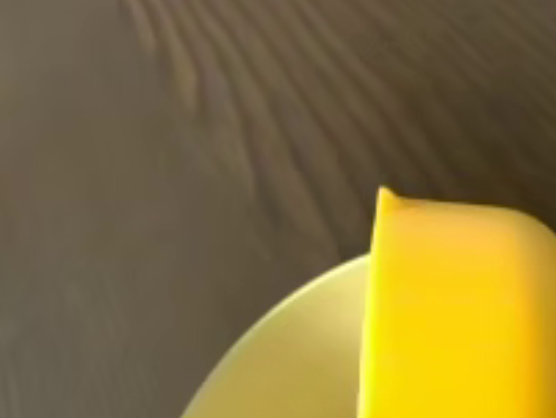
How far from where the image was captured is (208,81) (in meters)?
0.43

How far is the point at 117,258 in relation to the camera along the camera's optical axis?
1.289 ft

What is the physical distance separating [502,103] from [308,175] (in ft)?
0.26

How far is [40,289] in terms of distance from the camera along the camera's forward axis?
411 millimetres

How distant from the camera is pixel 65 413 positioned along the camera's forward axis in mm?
354

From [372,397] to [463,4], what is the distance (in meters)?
0.29

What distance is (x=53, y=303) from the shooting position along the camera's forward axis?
40.0cm

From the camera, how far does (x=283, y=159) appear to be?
0.37 metres

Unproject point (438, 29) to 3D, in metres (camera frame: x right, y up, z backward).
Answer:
(0.064, 0.071, -0.364)

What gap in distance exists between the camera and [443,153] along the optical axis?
12.72 inches

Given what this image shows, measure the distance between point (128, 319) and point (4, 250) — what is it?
0.11 metres

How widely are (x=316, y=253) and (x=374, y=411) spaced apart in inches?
8.92

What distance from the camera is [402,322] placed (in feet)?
0.35

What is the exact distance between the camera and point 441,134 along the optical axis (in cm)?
33.0

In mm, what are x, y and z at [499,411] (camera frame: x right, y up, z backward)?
(26, -24, -103)

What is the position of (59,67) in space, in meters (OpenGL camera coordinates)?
(-0.122, 0.078, -0.524)
